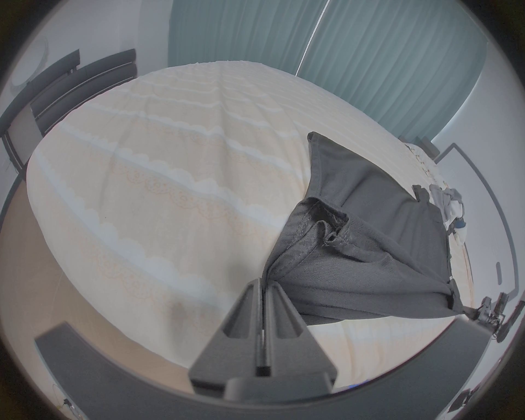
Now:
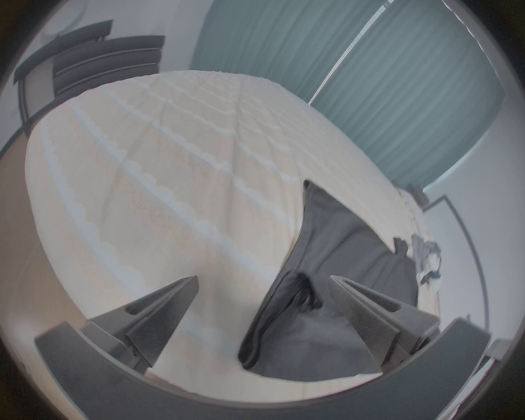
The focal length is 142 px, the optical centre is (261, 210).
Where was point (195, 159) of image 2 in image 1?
[186, 131]
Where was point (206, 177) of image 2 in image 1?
[199, 143]
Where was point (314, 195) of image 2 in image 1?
[321, 144]
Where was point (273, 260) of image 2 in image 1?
[285, 210]
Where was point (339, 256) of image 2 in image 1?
[360, 201]
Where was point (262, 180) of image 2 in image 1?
[258, 138]
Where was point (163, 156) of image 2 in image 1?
[153, 136]
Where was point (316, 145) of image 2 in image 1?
[310, 106]
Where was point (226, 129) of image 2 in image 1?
[212, 103]
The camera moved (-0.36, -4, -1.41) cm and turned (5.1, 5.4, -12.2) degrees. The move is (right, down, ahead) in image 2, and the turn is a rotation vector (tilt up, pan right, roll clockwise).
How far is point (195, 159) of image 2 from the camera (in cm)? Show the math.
Match in image 1: (186, 131)
Lens distortion: too large to triangulate
Estimated depth ~ 17.0 cm
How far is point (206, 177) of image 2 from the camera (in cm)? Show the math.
Match in image 1: (199, 143)
Lens distortion: too large to triangulate
Estimated depth ~ 16.3 cm
